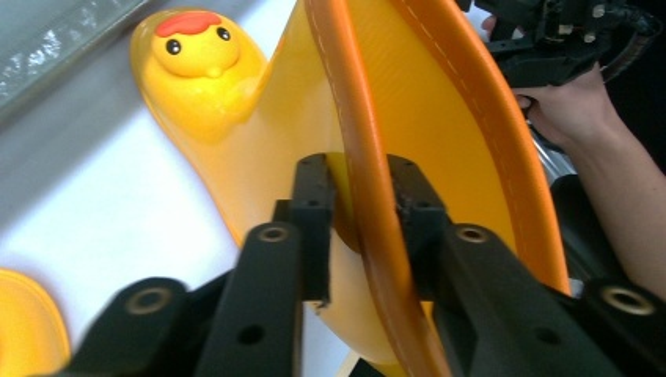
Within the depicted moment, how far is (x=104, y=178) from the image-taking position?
0.694ft

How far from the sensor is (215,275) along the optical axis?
23.2 centimetres

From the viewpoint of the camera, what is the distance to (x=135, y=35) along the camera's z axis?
0.209 meters

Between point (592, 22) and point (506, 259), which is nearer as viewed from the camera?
point (506, 259)

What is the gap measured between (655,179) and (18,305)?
494 mm

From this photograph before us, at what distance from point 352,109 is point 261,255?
4.0 centimetres

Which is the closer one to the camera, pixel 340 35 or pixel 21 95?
pixel 340 35

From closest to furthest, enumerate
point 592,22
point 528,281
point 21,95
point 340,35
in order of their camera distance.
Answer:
point 528,281 < point 340,35 < point 21,95 < point 592,22

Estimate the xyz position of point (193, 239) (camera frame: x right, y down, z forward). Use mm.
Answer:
(-94, 34, 229)

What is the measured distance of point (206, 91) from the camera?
19.7 cm

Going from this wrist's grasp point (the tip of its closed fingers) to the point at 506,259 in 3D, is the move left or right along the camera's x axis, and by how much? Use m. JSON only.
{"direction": "right", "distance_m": 0.030}

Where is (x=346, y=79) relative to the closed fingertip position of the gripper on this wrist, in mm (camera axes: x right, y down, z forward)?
(-1, -22, -25)

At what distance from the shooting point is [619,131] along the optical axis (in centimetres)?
30.1

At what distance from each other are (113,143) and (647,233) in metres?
0.480

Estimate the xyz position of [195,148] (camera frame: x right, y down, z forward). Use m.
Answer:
(-0.086, -0.025, 0.212)

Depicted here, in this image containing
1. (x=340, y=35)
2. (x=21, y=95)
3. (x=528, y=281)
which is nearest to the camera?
(x=528, y=281)

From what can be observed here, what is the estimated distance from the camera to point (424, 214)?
8.2 centimetres

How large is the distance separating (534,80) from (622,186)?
163 mm

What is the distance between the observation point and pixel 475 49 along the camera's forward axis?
0.130m

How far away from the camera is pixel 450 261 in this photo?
73mm

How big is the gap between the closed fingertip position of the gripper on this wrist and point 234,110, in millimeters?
114

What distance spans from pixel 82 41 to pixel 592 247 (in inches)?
20.08

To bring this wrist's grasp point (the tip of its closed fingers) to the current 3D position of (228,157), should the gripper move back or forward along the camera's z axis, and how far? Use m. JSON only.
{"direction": "forward", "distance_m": 0.095}

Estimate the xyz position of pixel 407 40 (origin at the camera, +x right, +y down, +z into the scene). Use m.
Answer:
(0.032, -0.063, 0.145)

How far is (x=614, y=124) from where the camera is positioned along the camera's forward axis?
298 mm

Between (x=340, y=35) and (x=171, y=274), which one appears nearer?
(x=340, y=35)

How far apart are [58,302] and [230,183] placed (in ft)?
0.395
